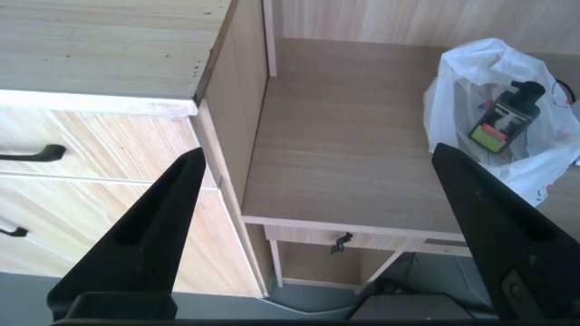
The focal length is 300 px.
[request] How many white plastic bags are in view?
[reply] There is one white plastic bag.
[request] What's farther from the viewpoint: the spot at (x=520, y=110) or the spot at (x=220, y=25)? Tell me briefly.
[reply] The spot at (x=520, y=110), by depth.
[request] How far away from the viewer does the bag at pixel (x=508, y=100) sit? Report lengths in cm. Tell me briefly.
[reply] About 45.9 centimetres from the camera.
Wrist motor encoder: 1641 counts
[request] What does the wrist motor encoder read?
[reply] The wrist motor encoder reads 1641 counts.
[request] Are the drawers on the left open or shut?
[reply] Shut
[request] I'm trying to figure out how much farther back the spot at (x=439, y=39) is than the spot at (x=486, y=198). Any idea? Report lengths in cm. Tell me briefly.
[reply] Estimated 57.4 centimetres.
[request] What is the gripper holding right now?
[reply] Nothing
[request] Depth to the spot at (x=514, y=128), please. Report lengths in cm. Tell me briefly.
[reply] 47.2 centimetres or so.
